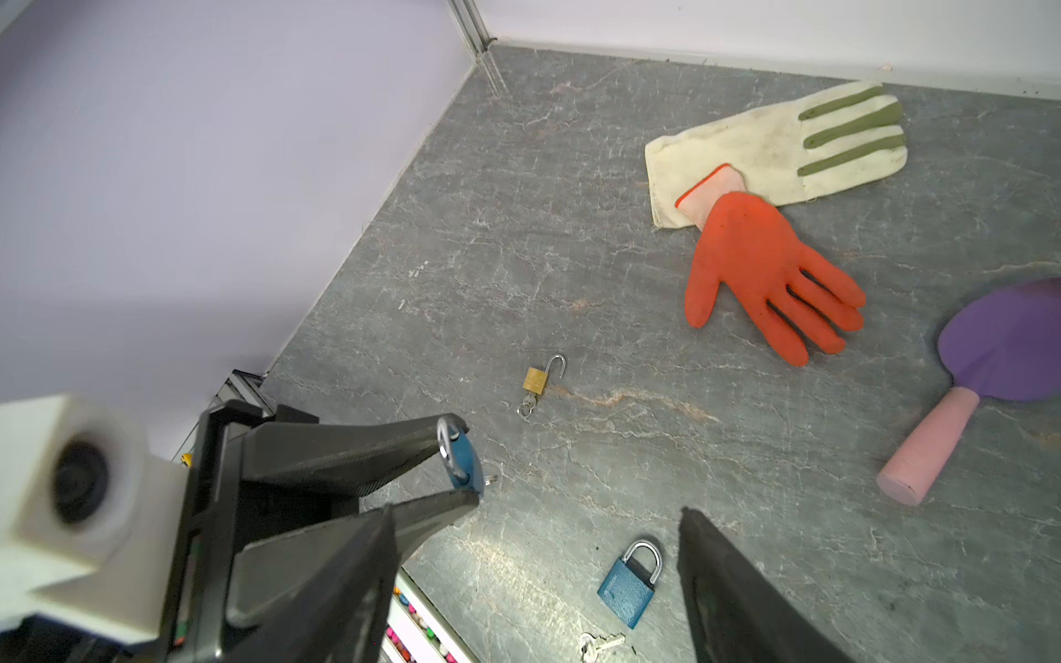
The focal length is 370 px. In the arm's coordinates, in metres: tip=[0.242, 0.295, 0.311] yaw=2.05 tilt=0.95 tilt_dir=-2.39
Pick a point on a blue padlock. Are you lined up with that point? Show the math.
Blue padlock: pixel (624, 592)
Going straight down, the gripper lands at: (644, 508)
Error right in the image: about -0.023 m
Error up in the image: about -0.061 m
Image right, in the arm's axes = (cos(yaw), sin(yaw)) = (cos(2.05), sin(2.05)) = (-0.461, 0.887)
Image up, in the arm's axes = (-sin(yaw), cos(yaw)) = (-0.887, -0.461)
Move = error right * image right + error up * image up = -0.023 * (-0.461, 0.887) + (-0.061) * (-0.887, -0.461) = (0.065, 0.008) m
Target = tip + move = (0.242, 0.295) + (0.065, 0.008) = (0.307, 0.303) m
Distance to move = sqrt(0.065^2 + 0.008^2) = 0.065 m
Lined up (within 0.02 m)? 0.065 >= 0.02, so no
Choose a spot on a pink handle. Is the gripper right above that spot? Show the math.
Pink handle: pixel (908, 475)
Going straight down, the gripper lands at: (644, 508)
Error right in the image: about 0.192 m
Error up in the image: about 0.020 m
Image right, in the arm's axes = (cos(yaw), sin(yaw)) = (cos(2.05), sin(2.05)) = (-0.461, 0.887)
Image up, in the arm's axes = (-sin(yaw), cos(yaw)) = (-0.887, -0.461)
Move = error right * image right + error up * image up = 0.192 * (-0.461, 0.887) + 0.020 * (-0.887, -0.461) = (-0.106, 0.161) m
Target = tip + move = (0.242, 0.295) + (-0.106, 0.161) = (0.136, 0.456) m
Distance to move = sqrt((-0.106)^2 + 0.161^2) = 0.193 m
Lined up (within 0.02 m)? 0.193 >= 0.02, so no
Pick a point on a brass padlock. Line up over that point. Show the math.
Brass padlock: pixel (536, 380)
Going straight down, the gripper lands at: (644, 508)
Error right in the image: about -0.101 m
Error up in the image: about 0.124 m
Image right, in the arm's axes = (cos(yaw), sin(yaw)) = (cos(2.05), sin(2.05)) = (-0.461, 0.887)
Image up, in the arm's axes = (-sin(yaw), cos(yaw)) = (-0.887, -0.461)
Move = error right * image right + error up * image up = -0.101 * (-0.461, 0.887) + 0.124 * (-0.887, -0.461) = (-0.063, -0.147) m
Target = tip + move = (0.242, 0.295) + (-0.063, -0.147) = (0.179, 0.148) m
Distance to move = sqrt((-0.063)^2 + (-0.147)^2) = 0.160 m
Lined up before moving (within 0.02 m)? 0.160 >= 0.02, so no
